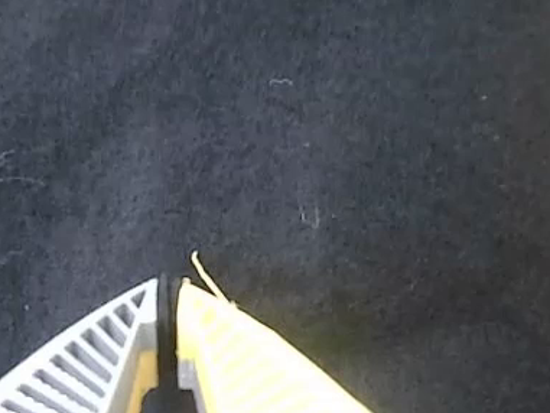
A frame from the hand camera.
From the camera's point of view, is pixel x=306, y=194 or pixel x=207, y=324 farther away? Tell me briefly.
Probably pixel x=306, y=194.
How much larger is the depth of pixel x=253, y=67 than that of pixel x=55, y=345? Answer in a sentence.
My estimate is 3.5 cm.
What is the distance between the camera and pixel x=329, y=71? Answer in a sentence.
Its depth is about 13.9 cm.
Tell me how far into the scene pixel x=446, y=117 sits, measured from the camera. Answer in a sentence.
That's 14.1 cm.
What depth would a depth sensor at the camera report for pixel x=344, y=106? Tell me briefly.
About 13.9 cm from the camera.
How far apart, point to point, are pixel x=207, y=324 and pixel x=55, y=345? Tell me briefly.
Roughly 2.5 cm.
Measure how far pixel x=446, y=117 and pixel x=306, y=194 are from each other. Tell me briefly.
3.3 cm
